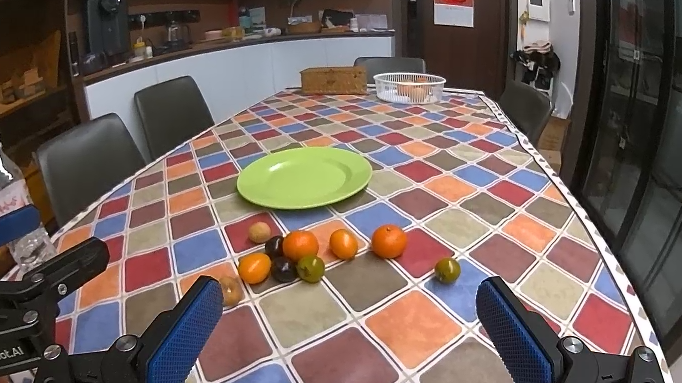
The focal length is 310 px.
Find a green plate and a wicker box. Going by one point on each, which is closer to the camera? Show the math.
Green plate: pixel (310, 176), depth: about 51.9 cm
Wicker box: pixel (315, 79), depth: about 114.4 cm
Compare the depths: 51.9 < 114.4
Closer: green plate
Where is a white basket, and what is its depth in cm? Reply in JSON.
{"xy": [394, 86], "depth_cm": 96.1}
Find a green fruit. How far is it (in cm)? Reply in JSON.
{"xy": [310, 266], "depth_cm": 30.1}
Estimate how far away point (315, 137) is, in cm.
71.2
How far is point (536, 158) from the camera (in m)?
0.576
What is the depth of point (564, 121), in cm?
170.0
